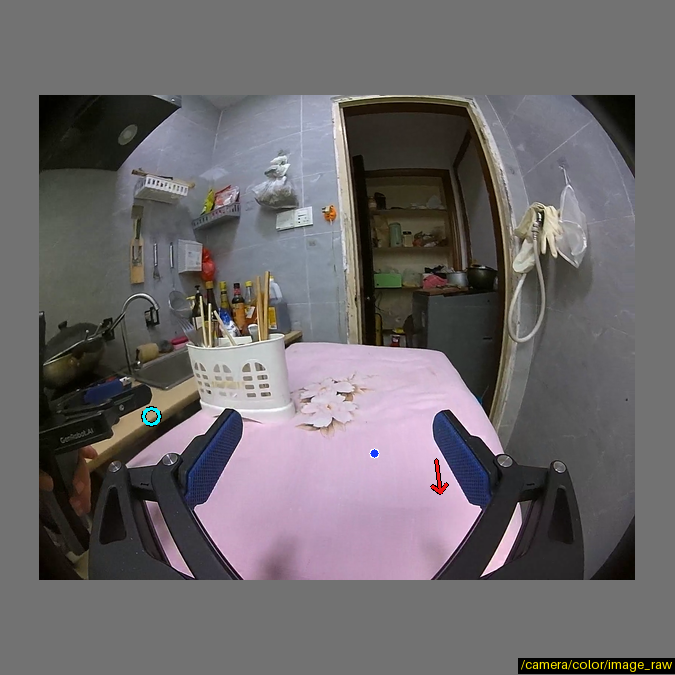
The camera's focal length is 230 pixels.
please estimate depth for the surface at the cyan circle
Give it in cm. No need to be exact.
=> It's about 32 cm away.
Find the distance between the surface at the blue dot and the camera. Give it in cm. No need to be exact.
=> 25 cm.
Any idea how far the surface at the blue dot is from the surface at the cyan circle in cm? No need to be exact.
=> Straight line: 41 cm.
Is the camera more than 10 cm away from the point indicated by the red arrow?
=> Yes
